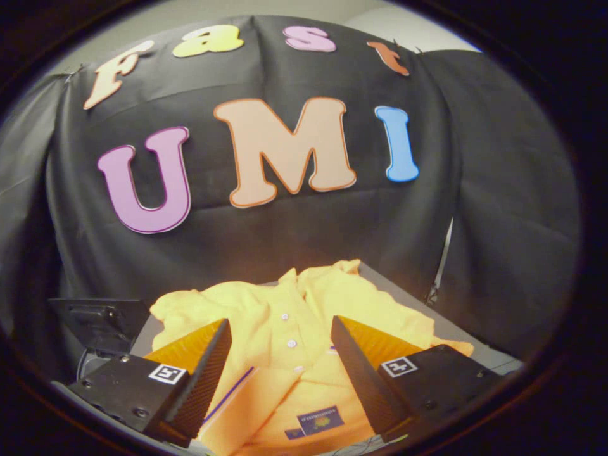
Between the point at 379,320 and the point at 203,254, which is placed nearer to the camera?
the point at 379,320

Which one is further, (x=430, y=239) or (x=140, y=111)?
(x=430, y=239)

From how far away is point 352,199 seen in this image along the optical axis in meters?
0.561

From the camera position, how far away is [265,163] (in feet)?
1.439

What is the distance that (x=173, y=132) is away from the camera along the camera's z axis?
0.363m

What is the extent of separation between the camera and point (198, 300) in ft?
0.761

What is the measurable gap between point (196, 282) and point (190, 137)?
17.09 inches

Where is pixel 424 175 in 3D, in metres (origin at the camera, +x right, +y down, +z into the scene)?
(0.438, -0.218, 0.640)

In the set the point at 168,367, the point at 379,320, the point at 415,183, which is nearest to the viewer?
the point at 168,367

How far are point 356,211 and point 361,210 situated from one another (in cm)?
1.8

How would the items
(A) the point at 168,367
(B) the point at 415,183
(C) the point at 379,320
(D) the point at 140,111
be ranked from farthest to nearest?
(B) the point at 415,183 > (D) the point at 140,111 > (C) the point at 379,320 > (A) the point at 168,367

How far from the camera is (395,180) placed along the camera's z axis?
0.600m

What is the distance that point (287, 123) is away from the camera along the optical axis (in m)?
0.437

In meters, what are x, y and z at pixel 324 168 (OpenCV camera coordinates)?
(0.054, -0.172, 0.501)

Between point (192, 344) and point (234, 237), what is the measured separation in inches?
16.60

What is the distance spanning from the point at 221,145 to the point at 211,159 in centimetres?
4.4

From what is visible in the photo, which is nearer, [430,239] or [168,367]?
[168,367]

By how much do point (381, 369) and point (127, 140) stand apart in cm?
64.6

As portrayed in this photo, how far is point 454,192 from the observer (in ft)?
2.400

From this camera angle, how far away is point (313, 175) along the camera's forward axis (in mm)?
496

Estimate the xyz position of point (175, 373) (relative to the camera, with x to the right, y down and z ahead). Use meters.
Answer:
(-0.050, 0.068, 0.051)

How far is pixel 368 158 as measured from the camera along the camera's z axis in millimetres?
546

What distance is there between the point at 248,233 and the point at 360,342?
43.9 cm
